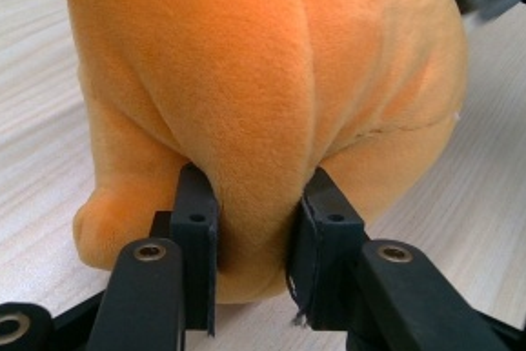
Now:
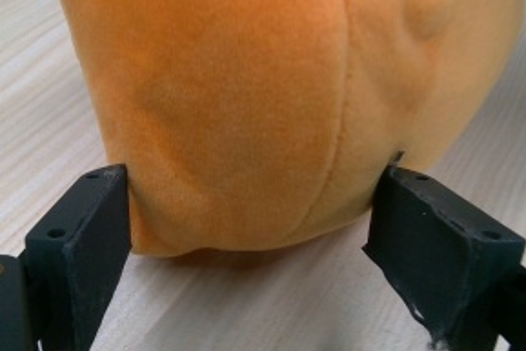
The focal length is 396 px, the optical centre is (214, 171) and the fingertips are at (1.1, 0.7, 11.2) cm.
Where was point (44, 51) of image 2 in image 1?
[31, 50]
